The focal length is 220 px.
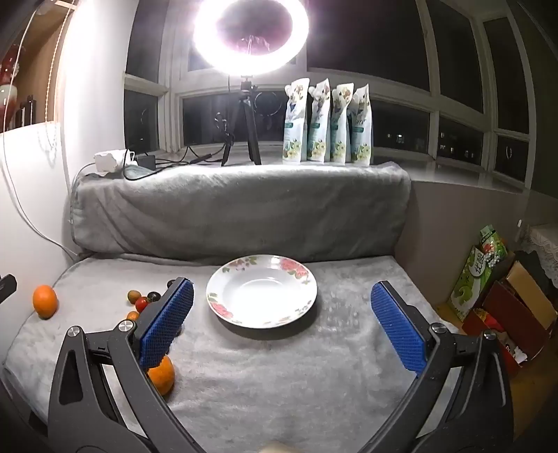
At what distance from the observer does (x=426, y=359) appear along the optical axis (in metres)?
0.052

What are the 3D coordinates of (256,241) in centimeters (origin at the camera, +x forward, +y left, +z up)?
(42.3, 4.8, -4.3)

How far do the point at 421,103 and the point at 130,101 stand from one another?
1.602 metres

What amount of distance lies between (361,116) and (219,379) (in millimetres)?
649

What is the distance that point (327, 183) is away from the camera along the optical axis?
1.288 ft

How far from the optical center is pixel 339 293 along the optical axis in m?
0.356

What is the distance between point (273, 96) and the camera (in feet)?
3.328

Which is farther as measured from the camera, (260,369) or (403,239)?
(403,239)

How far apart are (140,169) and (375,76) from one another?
1256mm

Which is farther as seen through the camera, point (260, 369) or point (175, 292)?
point (260, 369)

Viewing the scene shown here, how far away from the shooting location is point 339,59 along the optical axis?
0.917 m

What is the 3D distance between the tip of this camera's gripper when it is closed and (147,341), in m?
0.087

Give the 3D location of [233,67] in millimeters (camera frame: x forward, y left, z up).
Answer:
(392, 107, 347)

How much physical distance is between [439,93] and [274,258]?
1505 millimetres

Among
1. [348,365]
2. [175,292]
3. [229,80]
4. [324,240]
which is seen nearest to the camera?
[175,292]

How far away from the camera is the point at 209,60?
1.230 feet

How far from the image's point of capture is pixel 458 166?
1136mm

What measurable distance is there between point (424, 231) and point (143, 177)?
0.670 metres

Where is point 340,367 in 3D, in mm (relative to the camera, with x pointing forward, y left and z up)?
(217, -76, -187)

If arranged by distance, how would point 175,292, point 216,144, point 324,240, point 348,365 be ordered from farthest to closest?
point 216,144, point 324,240, point 348,365, point 175,292

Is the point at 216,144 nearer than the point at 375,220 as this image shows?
No

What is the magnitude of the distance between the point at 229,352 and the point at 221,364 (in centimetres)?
2.3

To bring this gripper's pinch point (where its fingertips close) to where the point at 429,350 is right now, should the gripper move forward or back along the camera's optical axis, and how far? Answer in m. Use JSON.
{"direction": "back", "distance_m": 0.075}

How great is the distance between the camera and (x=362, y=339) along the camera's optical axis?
25.7 cm

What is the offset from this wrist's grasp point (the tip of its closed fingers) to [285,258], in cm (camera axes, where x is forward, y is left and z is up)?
(28.1, -0.9, -3.8)

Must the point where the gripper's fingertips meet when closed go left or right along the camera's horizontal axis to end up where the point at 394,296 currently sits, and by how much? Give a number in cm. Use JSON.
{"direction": "right", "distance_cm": 5.3}

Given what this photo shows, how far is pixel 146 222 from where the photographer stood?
390 millimetres
